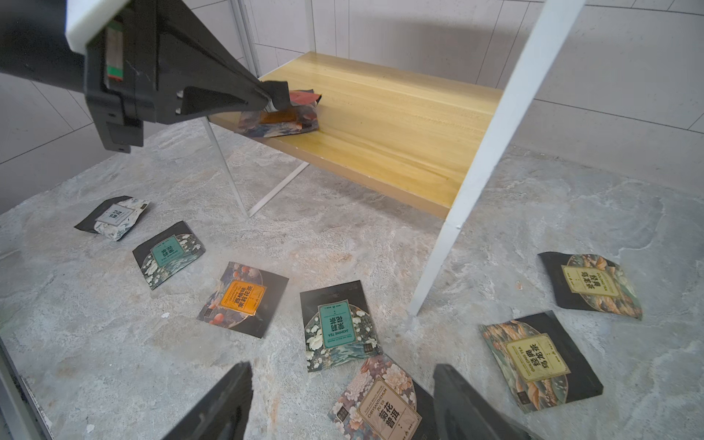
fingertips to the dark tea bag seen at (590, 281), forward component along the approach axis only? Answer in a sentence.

The along-axis distance from the fingertips to the dark tea bag seen at (590, 281) works out to 187 mm.

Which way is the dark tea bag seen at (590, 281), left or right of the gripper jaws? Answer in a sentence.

To bring the tool in line with the dark tea bag seen at (590, 281), nudge it right.

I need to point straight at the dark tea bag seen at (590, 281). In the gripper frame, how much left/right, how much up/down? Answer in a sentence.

The sideways and vertical offset from the gripper's axis to the dark tea bag seen at (590, 281) is 306 mm to the right and 97 mm down.

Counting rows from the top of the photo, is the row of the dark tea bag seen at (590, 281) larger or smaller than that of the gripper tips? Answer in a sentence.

The row number is smaller for the dark tea bag seen at (590, 281).

